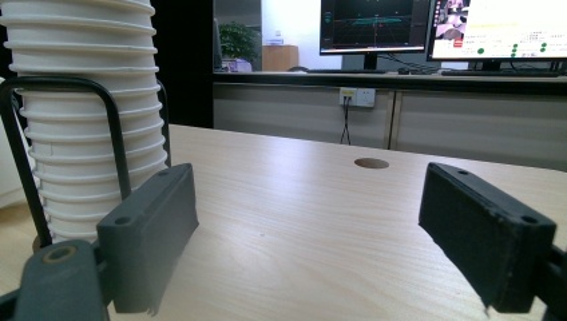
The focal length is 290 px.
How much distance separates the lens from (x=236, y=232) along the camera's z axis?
0.816 feet

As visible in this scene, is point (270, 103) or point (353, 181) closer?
point (353, 181)

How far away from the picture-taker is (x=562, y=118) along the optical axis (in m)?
1.061

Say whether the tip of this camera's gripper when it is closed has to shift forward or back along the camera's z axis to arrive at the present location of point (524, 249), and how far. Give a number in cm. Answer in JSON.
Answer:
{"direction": "back", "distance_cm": 4.9}

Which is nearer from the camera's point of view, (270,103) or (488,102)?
(488,102)

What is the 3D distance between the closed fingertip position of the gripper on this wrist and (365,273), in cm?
12.0

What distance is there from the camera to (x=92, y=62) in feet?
0.565

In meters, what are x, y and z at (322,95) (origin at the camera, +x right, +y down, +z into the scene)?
(0.205, -0.333, 1.505)

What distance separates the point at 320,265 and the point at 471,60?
1589 mm

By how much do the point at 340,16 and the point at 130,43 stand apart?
1.739 m

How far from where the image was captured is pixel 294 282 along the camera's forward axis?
0.621 feet

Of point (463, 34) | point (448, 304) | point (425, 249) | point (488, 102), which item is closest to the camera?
point (448, 304)

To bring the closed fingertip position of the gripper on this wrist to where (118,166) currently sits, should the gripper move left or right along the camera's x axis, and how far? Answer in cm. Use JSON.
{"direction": "left", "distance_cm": 11.6}

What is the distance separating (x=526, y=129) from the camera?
1123mm

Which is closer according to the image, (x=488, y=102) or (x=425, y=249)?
(x=425, y=249)

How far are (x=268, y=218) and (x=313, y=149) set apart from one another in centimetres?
25.0

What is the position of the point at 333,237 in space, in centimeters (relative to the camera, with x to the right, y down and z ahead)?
(4.1, 6.4, 23.9)

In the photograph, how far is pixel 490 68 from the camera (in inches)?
56.51

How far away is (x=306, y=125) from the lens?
1.597 m

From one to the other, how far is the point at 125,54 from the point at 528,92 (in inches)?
51.61

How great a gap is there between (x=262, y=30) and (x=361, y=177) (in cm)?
493.4

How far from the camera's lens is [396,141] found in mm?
1395

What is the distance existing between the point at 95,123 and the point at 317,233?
0.181 m

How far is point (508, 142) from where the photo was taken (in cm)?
116.3

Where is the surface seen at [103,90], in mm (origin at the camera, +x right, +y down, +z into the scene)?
(-108, -42, 173)

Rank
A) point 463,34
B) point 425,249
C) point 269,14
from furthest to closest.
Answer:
point 269,14, point 463,34, point 425,249

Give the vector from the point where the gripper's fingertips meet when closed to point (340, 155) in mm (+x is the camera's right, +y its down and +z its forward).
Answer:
(82, -13, 353)
